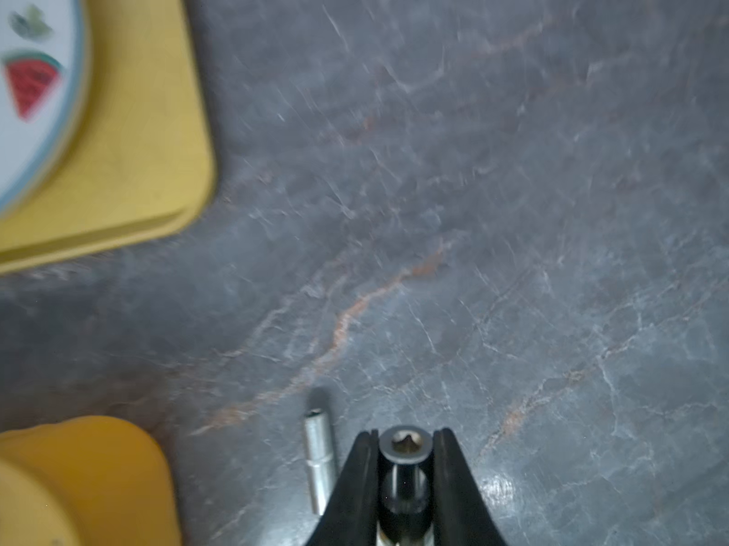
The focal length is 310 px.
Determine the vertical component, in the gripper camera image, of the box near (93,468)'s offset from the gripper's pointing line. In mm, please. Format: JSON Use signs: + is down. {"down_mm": 39}
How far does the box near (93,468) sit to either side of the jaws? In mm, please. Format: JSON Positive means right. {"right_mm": -132}
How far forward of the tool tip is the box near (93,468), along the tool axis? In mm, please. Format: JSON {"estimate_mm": 17}
